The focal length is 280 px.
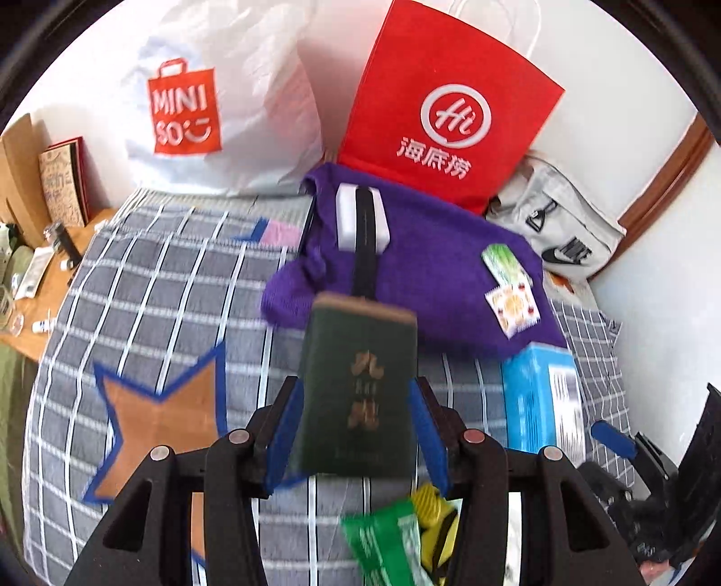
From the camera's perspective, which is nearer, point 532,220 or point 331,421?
point 331,421

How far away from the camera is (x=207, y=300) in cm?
22.3

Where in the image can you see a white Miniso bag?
(203,108)

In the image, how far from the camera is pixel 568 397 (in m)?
0.22

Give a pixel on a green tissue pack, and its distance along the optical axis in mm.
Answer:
[502,263], 330 mm

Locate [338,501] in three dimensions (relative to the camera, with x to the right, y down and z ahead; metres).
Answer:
(-0.014, 0.144, 0.176)

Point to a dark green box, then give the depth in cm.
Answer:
[360,396], 16.1 cm

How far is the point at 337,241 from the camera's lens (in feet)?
0.95

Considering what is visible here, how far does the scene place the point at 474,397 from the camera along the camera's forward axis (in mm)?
255

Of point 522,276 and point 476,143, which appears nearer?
point 476,143

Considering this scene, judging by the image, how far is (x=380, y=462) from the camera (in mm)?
144

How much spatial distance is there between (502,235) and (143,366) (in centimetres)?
47.4

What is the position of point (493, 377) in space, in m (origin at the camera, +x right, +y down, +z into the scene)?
(0.151, 0.071, 0.273)

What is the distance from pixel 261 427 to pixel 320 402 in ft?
0.25

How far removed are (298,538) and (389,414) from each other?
122 millimetres

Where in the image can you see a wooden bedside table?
[56,288]

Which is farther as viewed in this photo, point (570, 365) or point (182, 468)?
point (570, 365)

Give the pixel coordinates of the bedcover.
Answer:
(157, 293)

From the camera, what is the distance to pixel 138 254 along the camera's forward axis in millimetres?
215

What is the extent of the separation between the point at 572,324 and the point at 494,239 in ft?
0.73

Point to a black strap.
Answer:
(362, 221)

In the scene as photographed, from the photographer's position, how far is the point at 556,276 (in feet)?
1.44

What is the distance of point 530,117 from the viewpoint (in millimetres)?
223
